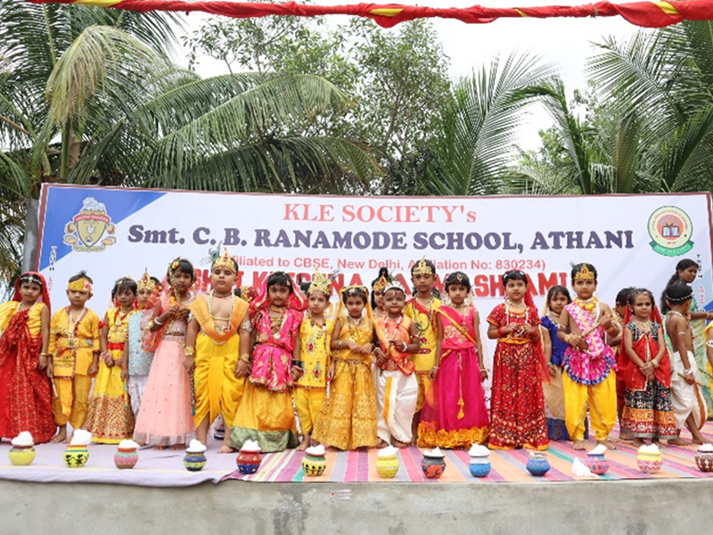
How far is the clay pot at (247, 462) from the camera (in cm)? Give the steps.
Opposite edges: (236, 461), (261, 461)
True size: about 15.8 cm
Size in pixels = 261 - 236 = 25 px
Focal length: about 760 px
Depth = focal length * true size / size in pixels = 760 * 15.8 / 25 = 480.3 cm
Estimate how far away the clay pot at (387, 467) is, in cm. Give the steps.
Opposite edges: (375, 467), (399, 467)
True size: about 14.5 cm
Size in pixels = 399 - 375 = 24 px
Depth = focal length * true size / size in pixels = 760 * 14.5 / 24 = 459.2 cm
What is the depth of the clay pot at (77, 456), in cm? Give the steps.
Opposite edges: (63, 455), (88, 455)
True size: about 16.5 cm
Size in pixels = 88 - 63 = 25 px
Depth = focal length * true size / size in pixels = 760 * 16.5 / 25 = 501.6 cm
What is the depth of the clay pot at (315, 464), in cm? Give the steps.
Opposite edges: (301, 465), (326, 465)
True size: about 15.2 cm
Size in pixels = 326 - 301 = 25 px
Depth = focal length * true size / size in pixels = 760 * 15.2 / 25 = 462.1 cm
